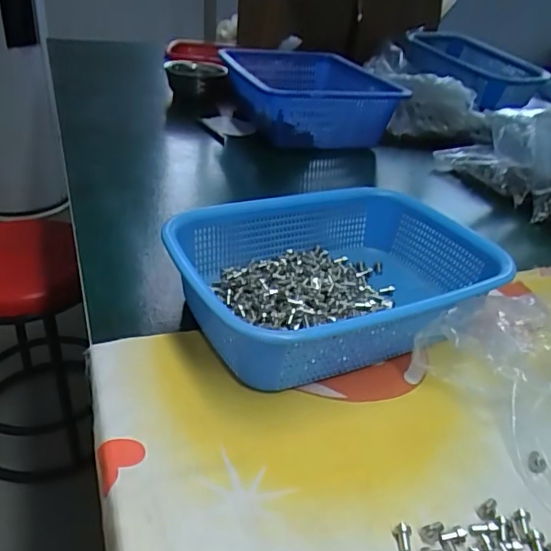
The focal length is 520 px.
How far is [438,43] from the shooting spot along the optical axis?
3.886 feet

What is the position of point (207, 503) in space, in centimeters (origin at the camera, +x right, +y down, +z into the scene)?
(-4.1, 13.7, 31.0)

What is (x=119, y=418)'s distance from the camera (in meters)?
0.367

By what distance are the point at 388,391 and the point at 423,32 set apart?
1038 millimetres

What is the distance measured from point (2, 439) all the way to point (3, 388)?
1.181 feet

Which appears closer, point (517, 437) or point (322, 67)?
point (517, 437)

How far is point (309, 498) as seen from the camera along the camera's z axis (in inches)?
12.62

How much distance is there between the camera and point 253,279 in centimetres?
50.2

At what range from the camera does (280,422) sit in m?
0.373

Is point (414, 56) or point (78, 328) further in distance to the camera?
point (78, 328)

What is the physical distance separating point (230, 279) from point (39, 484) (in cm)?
91.9

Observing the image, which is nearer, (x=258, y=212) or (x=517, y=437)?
(x=517, y=437)

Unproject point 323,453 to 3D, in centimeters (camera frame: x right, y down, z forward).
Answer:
(3.3, 12.0, 35.0)

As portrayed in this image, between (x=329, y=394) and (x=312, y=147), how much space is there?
57.8cm

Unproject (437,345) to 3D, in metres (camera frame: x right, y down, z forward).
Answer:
(0.141, 0.061, 0.451)

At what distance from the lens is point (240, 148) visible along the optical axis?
908 millimetres

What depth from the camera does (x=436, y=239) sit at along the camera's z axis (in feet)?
1.801

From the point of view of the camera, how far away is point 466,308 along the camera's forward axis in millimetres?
441

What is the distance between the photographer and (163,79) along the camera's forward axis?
1.132 m

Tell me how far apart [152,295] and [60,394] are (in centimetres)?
113.0

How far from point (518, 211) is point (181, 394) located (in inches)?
22.84

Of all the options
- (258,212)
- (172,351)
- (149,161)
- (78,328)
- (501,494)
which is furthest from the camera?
(78,328)

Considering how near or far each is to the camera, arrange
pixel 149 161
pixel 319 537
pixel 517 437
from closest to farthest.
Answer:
pixel 319 537 < pixel 517 437 < pixel 149 161
